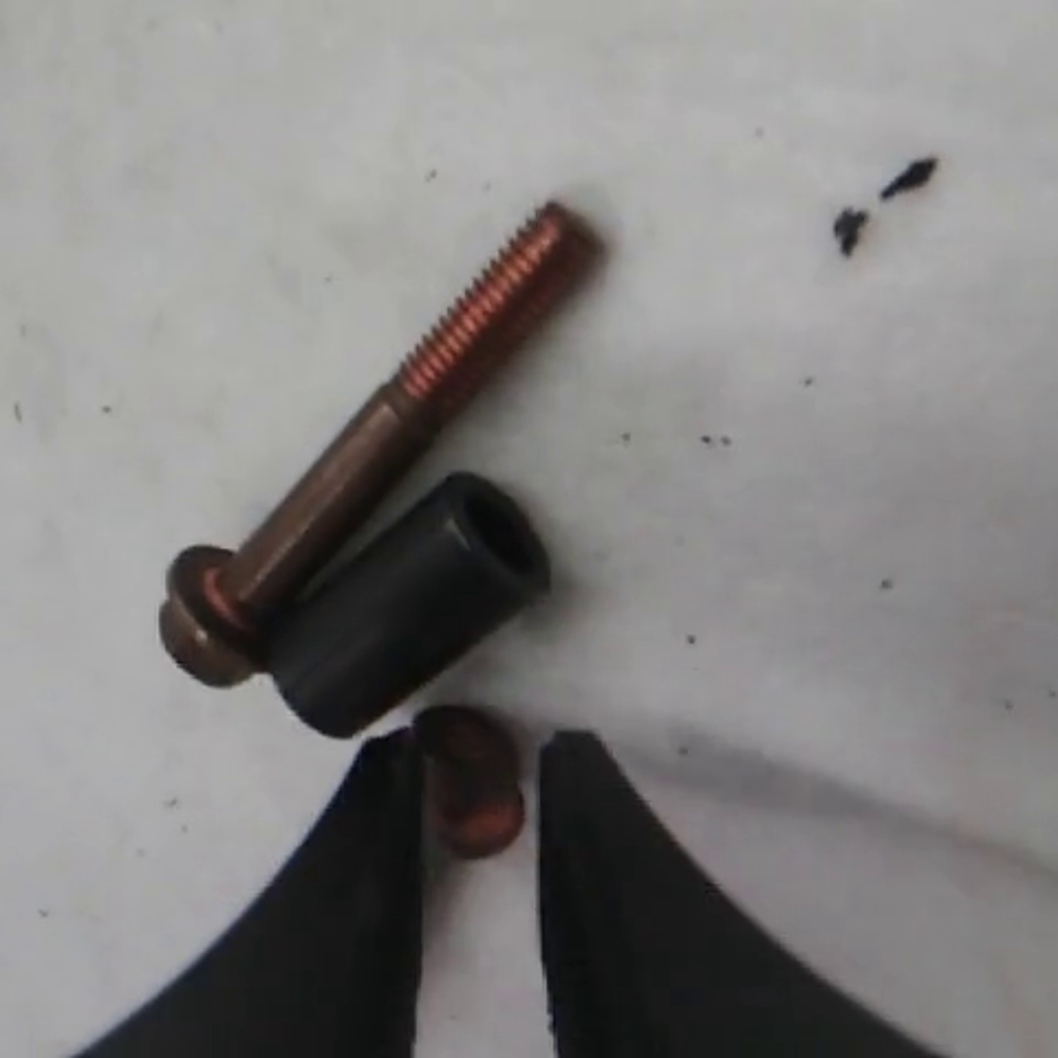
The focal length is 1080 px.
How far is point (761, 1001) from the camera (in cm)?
7.0
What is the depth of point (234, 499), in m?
0.14
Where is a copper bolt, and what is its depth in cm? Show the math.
Position in the image: (474, 781)
Endpoints: (460, 706), (488, 856)
Apparent size = √((488 − 460)² + (856 − 706)²) = 153 px
Real size ≈ 1.8 cm
Distance = focal length × real size / apparent size = 1080 × 1.8 / 153 = 12.7 cm
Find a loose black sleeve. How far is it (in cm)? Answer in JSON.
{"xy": [411, 607], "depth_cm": 12.1}
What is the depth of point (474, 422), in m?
0.13
